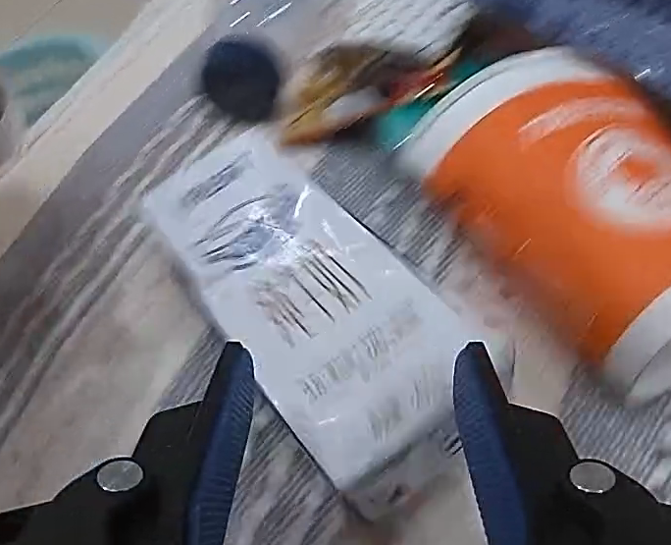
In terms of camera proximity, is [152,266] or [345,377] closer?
[345,377]

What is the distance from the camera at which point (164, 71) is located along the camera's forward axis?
0.322 meters

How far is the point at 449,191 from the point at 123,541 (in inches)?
6.23

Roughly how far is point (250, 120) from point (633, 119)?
0.565ft

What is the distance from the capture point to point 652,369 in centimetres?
15.0

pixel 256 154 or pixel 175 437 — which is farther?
pixel 256 154

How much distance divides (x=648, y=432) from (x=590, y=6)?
0.501 feet

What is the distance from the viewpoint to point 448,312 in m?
0.156

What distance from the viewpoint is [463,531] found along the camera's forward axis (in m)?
0.162

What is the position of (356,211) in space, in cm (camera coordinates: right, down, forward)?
(0.8, -2.4, 23.9)

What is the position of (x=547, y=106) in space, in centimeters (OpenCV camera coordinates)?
(7.0, -5.4, 18.6)

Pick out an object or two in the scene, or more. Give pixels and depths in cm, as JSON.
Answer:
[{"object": "white milk carton", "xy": [318, 305], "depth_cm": 16.8}, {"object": "blue box", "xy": [633, 22], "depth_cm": 18.9}]

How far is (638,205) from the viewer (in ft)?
0.507

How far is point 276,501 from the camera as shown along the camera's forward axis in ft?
0.581

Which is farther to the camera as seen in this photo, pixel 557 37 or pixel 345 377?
pixel 557 37

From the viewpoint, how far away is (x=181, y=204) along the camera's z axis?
207 mm

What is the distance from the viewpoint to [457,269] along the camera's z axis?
0.702ft

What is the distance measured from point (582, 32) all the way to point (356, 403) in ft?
0.510
